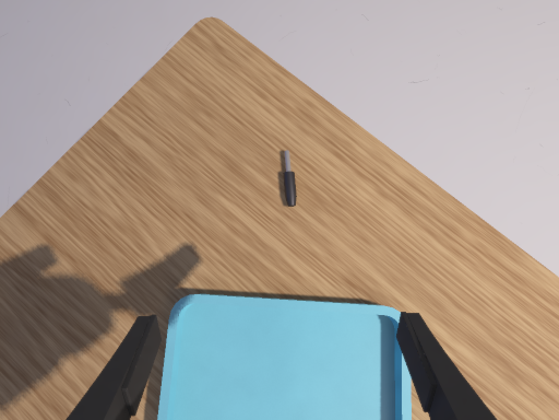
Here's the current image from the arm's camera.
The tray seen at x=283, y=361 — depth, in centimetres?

25.7cm

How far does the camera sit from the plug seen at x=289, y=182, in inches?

10.9in

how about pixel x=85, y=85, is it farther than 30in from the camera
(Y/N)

N

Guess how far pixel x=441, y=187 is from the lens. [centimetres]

28.4cm

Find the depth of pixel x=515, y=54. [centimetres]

30.6cm

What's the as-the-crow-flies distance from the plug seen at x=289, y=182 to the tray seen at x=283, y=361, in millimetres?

127mm

